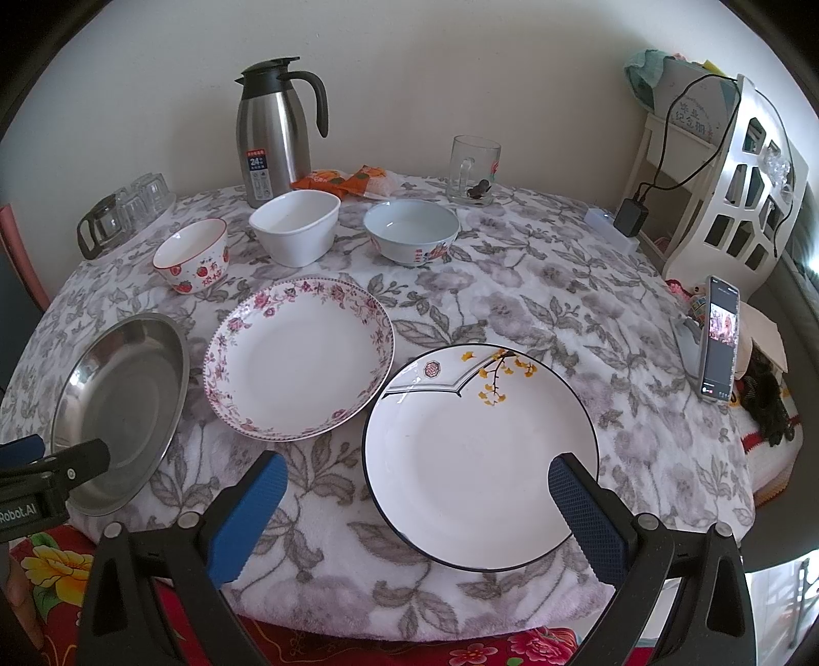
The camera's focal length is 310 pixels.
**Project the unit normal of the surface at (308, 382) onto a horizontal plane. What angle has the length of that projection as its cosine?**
About 90°

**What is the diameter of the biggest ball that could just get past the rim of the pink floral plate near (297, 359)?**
About 0.169m

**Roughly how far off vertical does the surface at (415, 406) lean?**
About 61°

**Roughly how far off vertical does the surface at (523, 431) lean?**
About 86°

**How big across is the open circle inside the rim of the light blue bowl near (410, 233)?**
About 0.108m

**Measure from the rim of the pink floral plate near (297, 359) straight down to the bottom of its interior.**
About 0.023m

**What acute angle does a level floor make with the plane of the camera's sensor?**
About 41°

